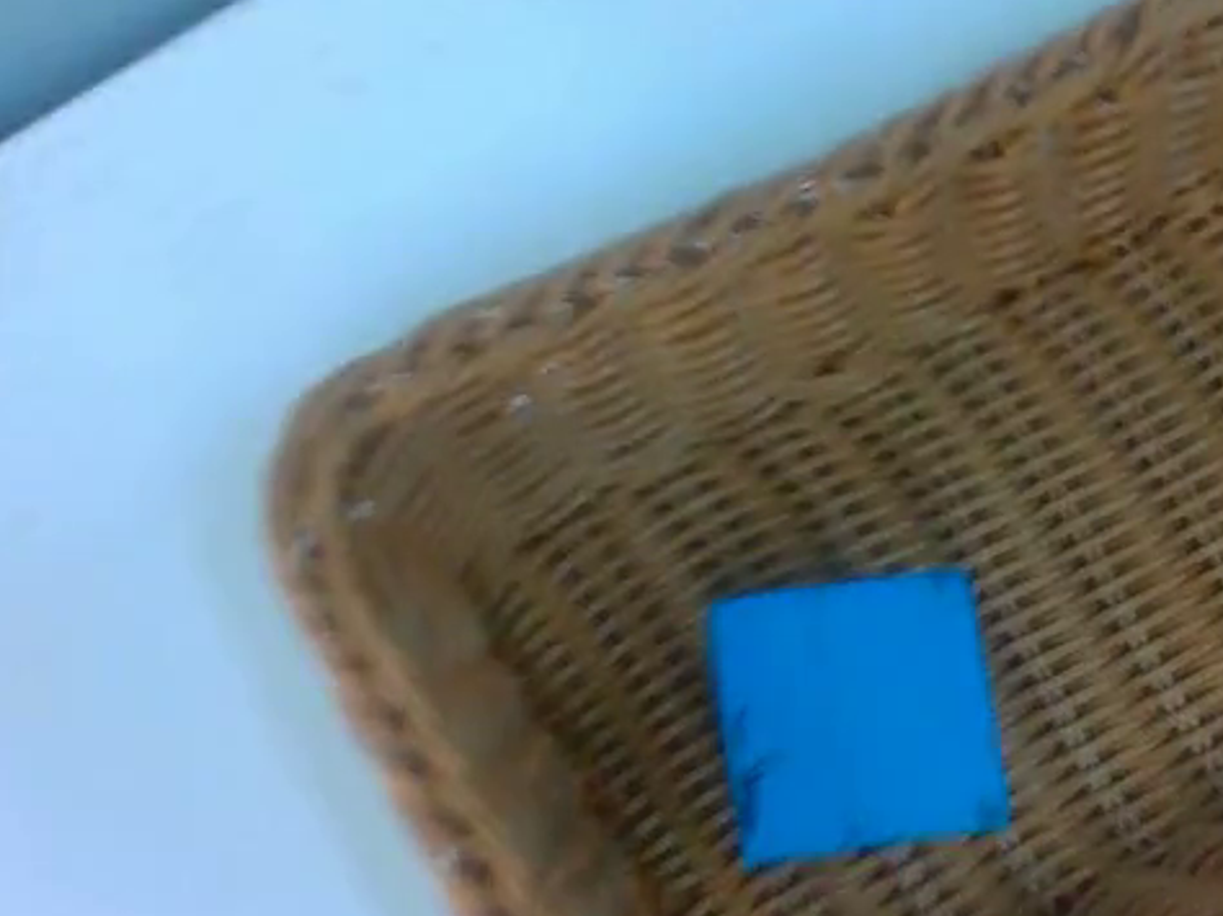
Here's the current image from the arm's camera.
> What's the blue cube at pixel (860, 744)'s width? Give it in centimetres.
Around 4.9 centimetres, I'd say.
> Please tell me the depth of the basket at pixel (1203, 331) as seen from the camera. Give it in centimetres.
Depth: 36.6 centimetres.
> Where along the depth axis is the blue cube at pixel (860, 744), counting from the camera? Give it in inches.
It's about 11.3 inches away.
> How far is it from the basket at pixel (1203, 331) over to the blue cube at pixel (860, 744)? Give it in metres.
About 0.144 metres.
